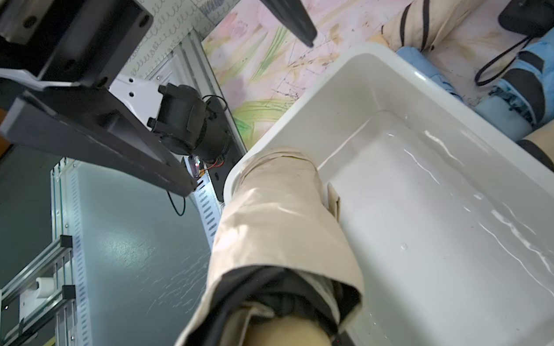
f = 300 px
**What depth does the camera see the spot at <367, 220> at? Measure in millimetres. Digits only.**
378

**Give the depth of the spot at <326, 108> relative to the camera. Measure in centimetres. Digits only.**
31.8

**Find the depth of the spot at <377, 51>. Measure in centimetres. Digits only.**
27.1

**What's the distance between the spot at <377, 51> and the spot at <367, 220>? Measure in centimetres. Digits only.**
19.4

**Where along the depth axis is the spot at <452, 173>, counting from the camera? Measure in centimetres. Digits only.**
33.0

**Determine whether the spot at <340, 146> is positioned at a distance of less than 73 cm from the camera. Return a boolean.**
True

